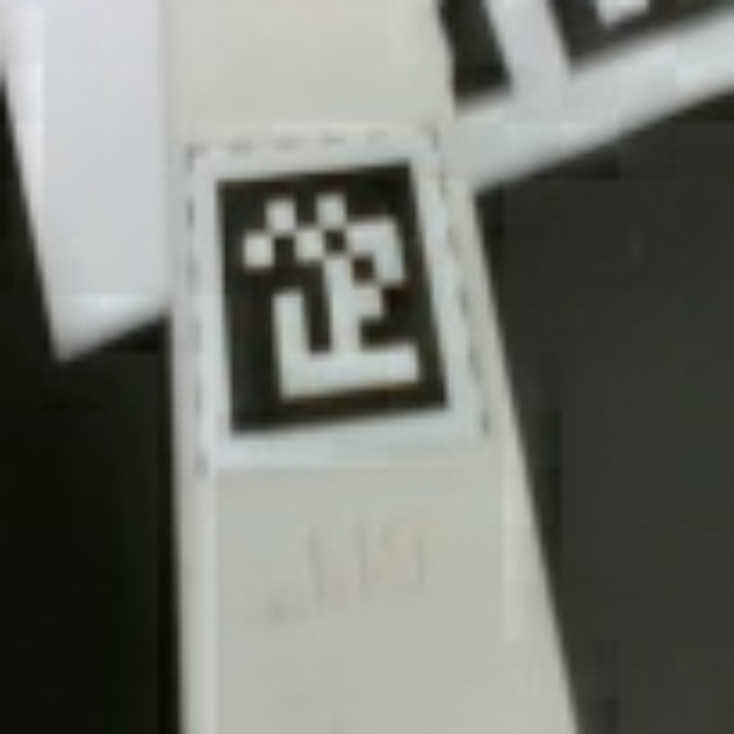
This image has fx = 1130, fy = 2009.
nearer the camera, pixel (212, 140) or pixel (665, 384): pixel (212, 140)
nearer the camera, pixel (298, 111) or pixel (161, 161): pixel (298, 111)
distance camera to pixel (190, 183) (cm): 11.1
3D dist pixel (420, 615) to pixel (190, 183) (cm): 3.5
